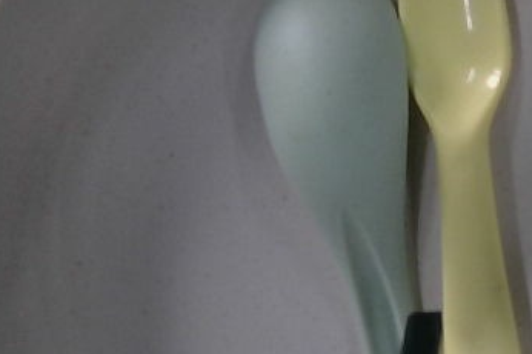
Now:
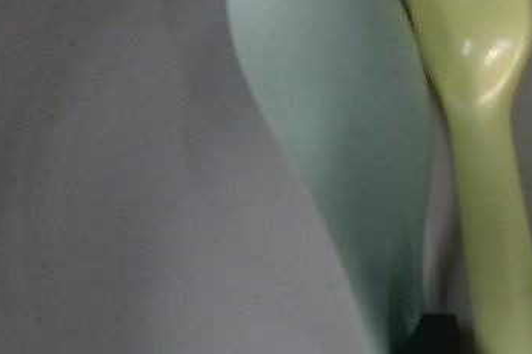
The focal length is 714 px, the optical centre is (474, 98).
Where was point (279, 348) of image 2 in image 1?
[287, 336]
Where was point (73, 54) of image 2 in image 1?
[108, 77]
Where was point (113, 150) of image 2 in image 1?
[141, 160]
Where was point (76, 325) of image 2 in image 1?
[106, 317]
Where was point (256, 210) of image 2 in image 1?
[267, 212]
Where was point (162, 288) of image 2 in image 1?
[183, 283]
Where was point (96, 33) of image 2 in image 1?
[128, 58]
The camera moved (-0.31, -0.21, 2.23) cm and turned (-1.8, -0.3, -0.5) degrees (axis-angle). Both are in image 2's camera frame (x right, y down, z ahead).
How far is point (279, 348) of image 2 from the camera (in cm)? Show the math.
Match in image 1: (287, 336)
Lens distortion: small
Corrected for the turn = (287, 336) rotated by (1.8, 0.3, 0.5) degrees = (291, 309)
Disparity in y = 309 - 348 = -39 px
Pixels from centre = 309 - 98 = 211 px
Depth = (focal length * move down - pixels from centre * move ahead) / disparity = (714 * (-0.21) - 211 * 2.23) / (-39) = (-149.94 - 470.53) / (-39) = -620.47 / (-39) = 15.9 cm
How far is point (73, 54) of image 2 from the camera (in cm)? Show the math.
Match in image 1: (108, 77)
Lens distortion: small
Corrected for the turn = (108, 77) rotated by (1.8, 0.3, 0.5) degrees = (112, 51)
Disparity in x = 112 - 73 = 39 px
Pixels from centre = 112 - 474 = -362 px
Depth = (focal length * move right - pixels from centre * move ahead) / disparity = (714 * (-0.31) - (-362) * 2.23) / 39 = (-221.34 - (-807.26)) / 39 = 585.92 / 39 = 15.0 cm
